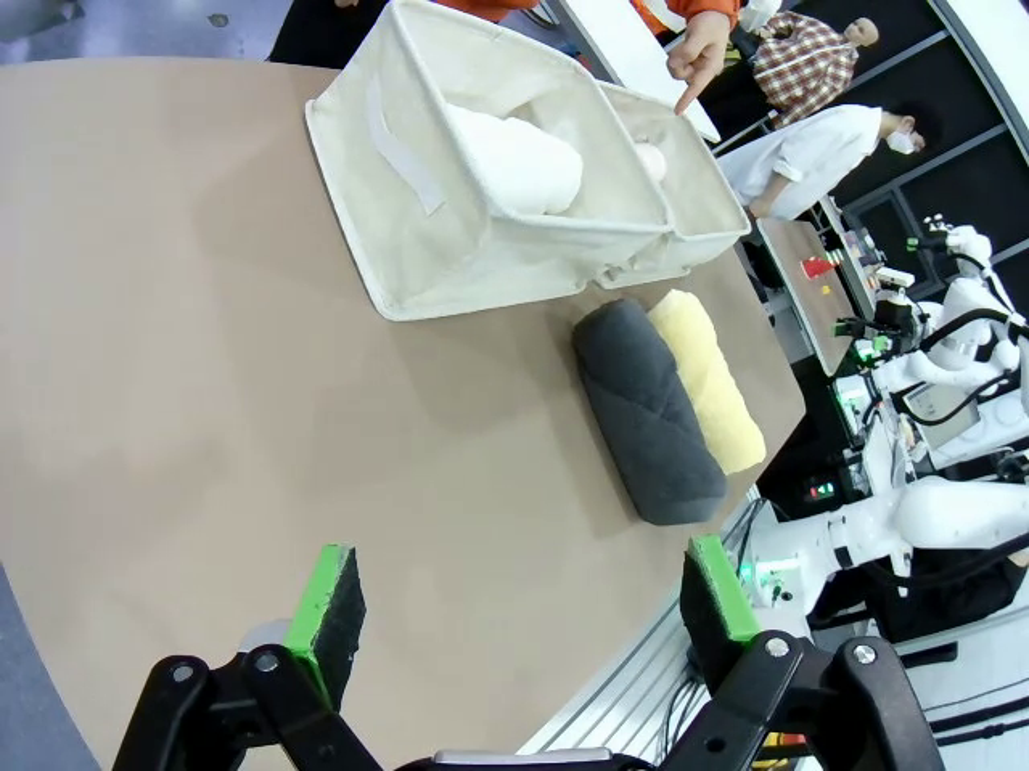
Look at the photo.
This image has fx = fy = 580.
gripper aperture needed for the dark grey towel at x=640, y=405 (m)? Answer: 0.085 meters
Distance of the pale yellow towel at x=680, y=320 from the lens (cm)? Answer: 64.0 centimeters
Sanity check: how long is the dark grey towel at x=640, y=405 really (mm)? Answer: 213 millimeters
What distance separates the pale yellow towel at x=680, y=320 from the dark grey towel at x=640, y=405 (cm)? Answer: 17.4 centimeters
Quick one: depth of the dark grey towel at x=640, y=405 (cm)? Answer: 51.5 centimeters
